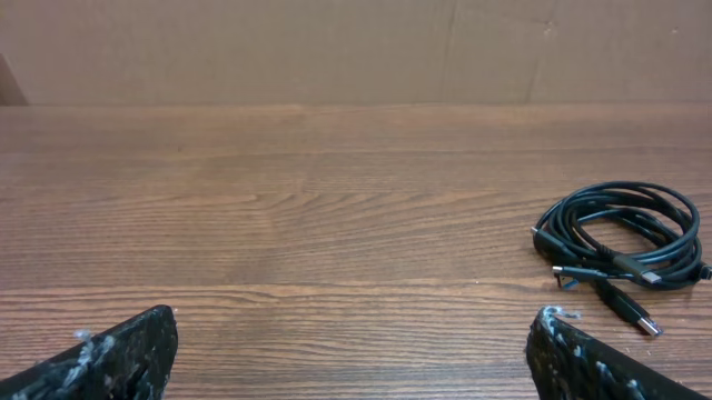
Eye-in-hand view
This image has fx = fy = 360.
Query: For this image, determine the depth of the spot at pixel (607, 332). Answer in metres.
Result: 0.251 meters
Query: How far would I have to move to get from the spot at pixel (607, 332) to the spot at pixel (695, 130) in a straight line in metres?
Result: 0.454 meters
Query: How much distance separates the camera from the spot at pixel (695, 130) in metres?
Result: 0.517 meters
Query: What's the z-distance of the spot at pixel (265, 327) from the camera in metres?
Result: 0.253 meters
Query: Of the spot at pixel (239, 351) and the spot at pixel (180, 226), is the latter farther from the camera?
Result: yes
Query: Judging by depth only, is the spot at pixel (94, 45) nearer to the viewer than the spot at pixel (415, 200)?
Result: no
